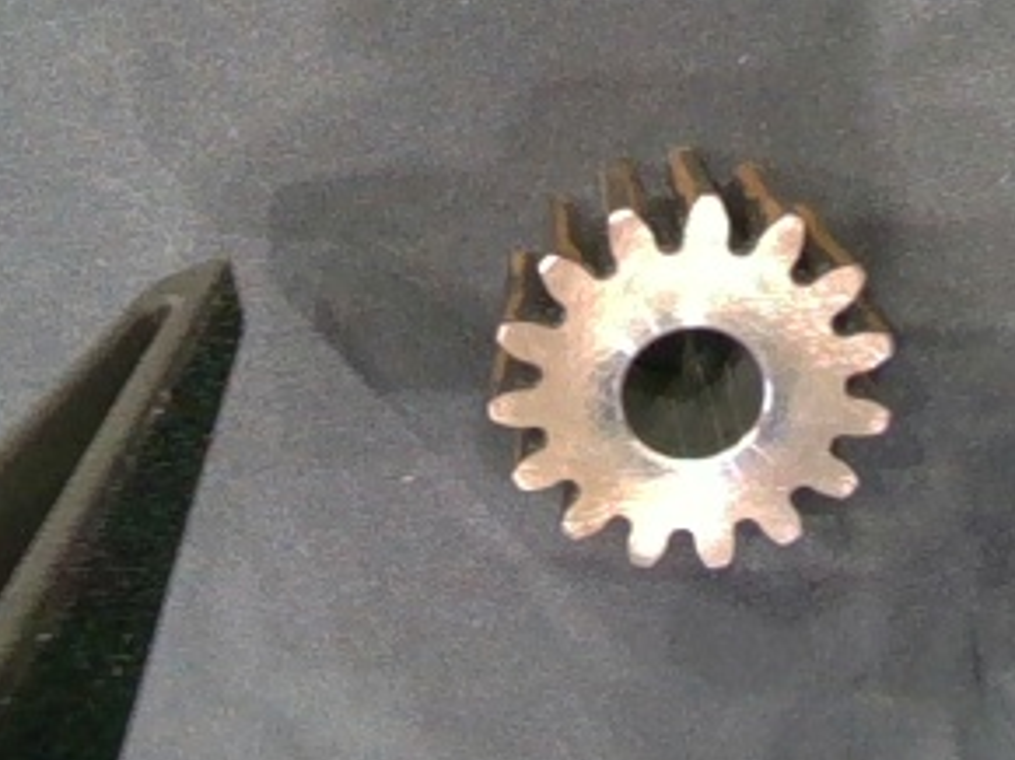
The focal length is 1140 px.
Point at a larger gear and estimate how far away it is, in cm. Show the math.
Position in the image: (649, 394)
Edges: (501, 351), (871, 368)
Apparent size = sqrt((871 - 501)**2 + (368 - 351)**2) = 370 px
True size ~ 4.0 cm
Distance = focal length * true size / apparent size = 1140 * 4.0 / 370 = 12.3 cm
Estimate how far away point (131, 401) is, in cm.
9.7
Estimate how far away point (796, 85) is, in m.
0.135
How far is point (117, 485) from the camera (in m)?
0.090
